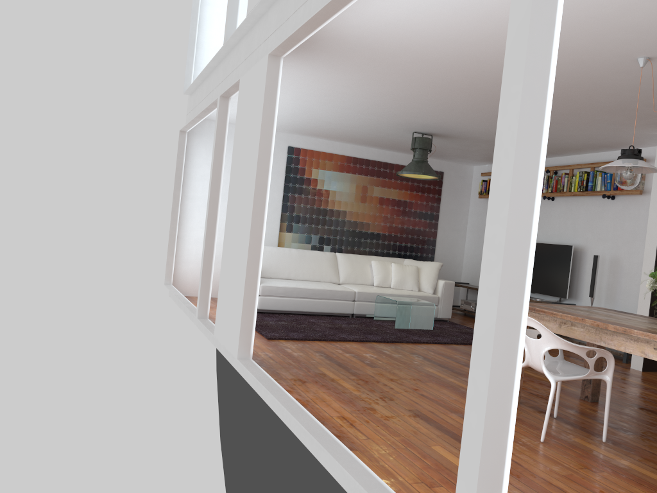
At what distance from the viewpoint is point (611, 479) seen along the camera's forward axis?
2897 millimetres

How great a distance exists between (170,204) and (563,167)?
6.03 m

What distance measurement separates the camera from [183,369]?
28.8ft

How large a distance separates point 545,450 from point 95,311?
692 centimetres

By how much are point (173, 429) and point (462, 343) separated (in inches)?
173

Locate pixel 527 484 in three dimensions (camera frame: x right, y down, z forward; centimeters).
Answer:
(95, 114, 272)

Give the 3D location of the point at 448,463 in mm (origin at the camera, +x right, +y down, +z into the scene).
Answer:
(606, 1096, 2880)

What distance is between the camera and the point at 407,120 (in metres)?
6.67

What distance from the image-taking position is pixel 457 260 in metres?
9.79

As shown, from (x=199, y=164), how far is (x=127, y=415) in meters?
3.65

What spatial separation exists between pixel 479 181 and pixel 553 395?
6682 millimetres

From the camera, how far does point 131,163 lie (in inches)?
354

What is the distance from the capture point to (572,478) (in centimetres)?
285

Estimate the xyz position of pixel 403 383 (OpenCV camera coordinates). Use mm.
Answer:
(578, 1058, 4397)

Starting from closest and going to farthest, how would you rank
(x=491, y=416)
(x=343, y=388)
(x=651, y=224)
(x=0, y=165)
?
(x=491, y=416), (x=343, y=388), (x=651, y=224), (x=0, y=165)

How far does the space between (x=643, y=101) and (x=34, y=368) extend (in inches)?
298

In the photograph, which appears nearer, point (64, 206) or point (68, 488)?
point (68, 488)

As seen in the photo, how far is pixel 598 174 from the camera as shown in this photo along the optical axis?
23.5 ft

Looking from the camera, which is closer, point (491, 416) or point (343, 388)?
point (491, 416)

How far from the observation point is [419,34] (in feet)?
12.8

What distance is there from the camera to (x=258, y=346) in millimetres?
5195

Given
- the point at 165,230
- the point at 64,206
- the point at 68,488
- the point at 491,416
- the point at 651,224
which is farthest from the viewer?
the point at 165,230
